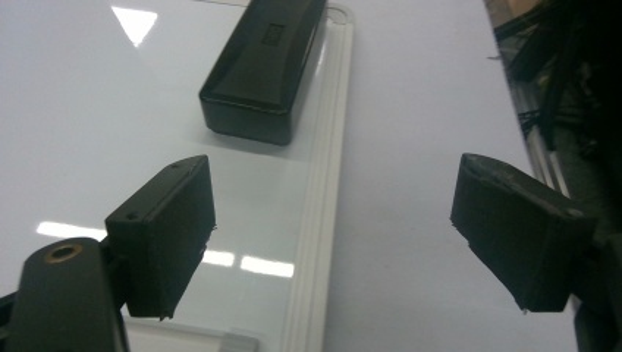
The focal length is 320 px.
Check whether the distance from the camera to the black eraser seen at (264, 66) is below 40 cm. yes
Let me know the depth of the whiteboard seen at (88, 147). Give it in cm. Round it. 19
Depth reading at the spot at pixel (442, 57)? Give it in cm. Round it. 26
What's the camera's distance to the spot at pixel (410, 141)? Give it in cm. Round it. 21
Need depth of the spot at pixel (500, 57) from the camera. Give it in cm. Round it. 26
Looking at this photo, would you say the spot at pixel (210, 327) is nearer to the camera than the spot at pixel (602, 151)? yes
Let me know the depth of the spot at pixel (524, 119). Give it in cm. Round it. 118
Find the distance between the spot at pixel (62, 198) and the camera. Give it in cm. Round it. 17
